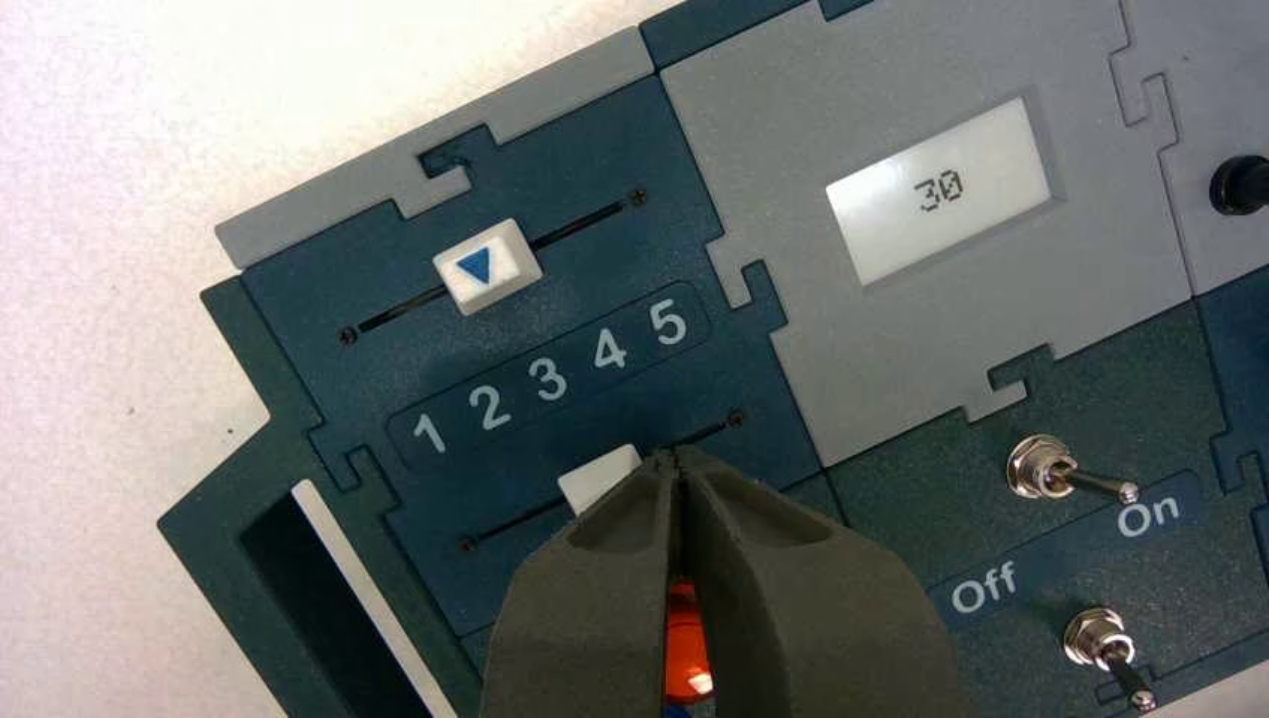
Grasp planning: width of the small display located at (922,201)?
1.0 inches.
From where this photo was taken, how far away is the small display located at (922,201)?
5.8 inches.
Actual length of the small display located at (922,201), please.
1.9 inches.
